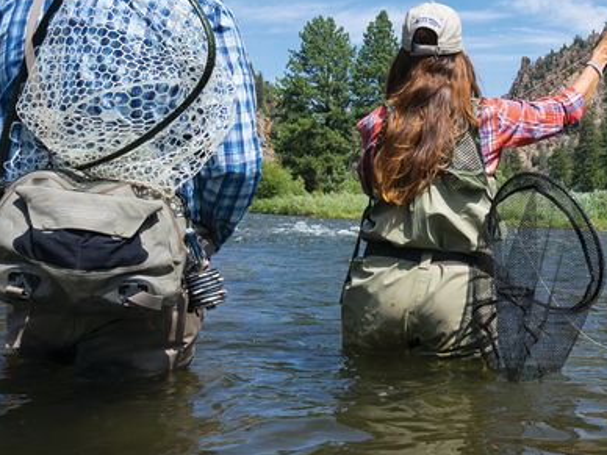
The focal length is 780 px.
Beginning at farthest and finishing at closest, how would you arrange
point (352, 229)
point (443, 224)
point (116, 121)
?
1. point (352, 229)
2. point (443, 224)
3. point (116, 121)

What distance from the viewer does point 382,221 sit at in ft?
14.8

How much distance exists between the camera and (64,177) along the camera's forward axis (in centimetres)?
349

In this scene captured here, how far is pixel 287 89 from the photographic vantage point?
6166cm

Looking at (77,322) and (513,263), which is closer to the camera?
(77,322)

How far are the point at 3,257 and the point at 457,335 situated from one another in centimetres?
247

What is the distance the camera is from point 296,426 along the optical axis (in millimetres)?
3692

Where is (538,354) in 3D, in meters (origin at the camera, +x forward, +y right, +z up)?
(4.57, 1.42, -0.78)

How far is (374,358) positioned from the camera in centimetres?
505

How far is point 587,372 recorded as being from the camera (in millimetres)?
4824

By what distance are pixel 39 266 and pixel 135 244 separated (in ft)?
1.07

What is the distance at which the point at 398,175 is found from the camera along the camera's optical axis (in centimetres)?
436

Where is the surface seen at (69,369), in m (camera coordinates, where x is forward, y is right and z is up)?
(4.72, -1.18, -0.76)

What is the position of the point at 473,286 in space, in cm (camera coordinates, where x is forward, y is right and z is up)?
(454, 100, -36)

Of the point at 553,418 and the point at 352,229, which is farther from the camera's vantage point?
the point at 352,229

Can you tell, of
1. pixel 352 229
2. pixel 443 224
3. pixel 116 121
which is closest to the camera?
pixel 116 121

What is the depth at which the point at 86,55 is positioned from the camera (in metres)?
3.62

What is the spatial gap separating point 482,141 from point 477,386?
141cm

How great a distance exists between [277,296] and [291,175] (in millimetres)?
52037

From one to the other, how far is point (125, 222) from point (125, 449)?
2.89ft

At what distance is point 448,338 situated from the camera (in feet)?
15.4

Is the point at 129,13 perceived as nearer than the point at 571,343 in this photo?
Yes

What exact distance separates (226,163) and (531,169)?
6.14ft
